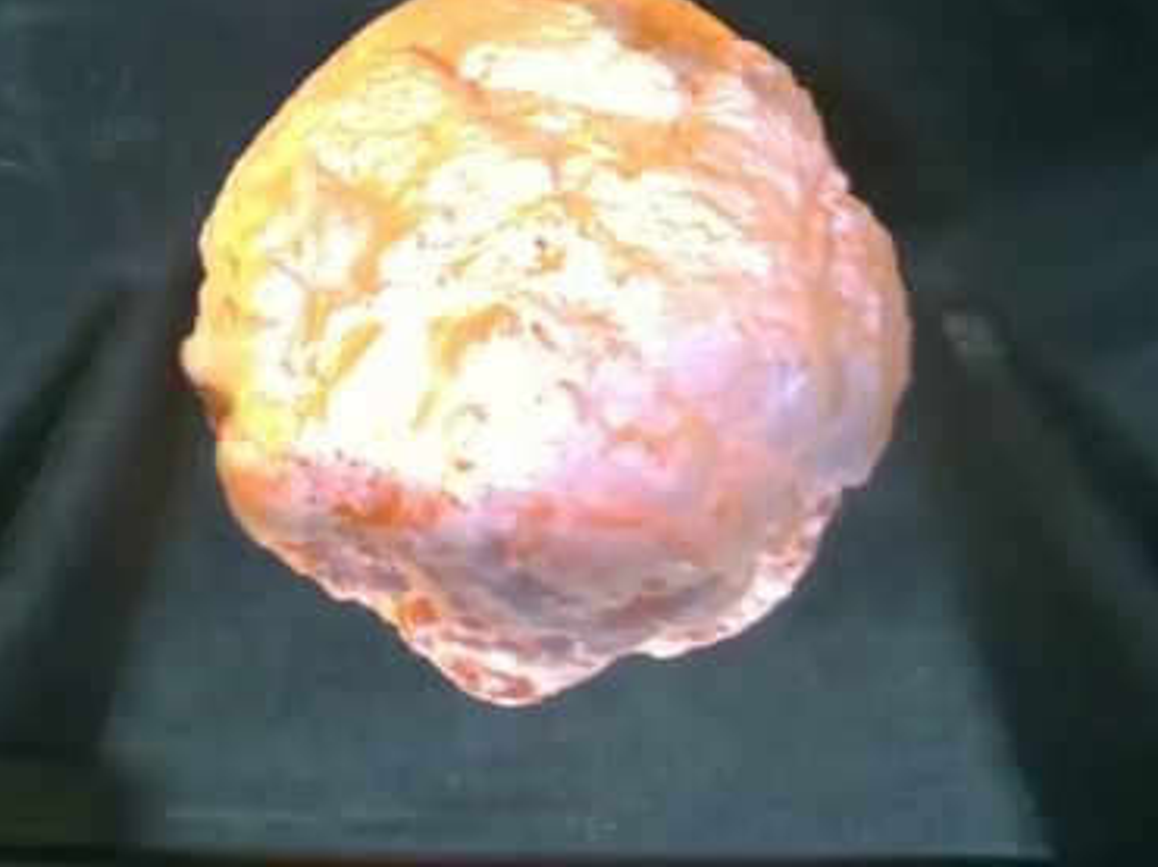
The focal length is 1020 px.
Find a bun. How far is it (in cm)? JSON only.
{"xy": [543, 320], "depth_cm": 8.6}
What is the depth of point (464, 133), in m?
0.094
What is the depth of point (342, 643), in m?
0.176
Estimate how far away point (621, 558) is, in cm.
8.9
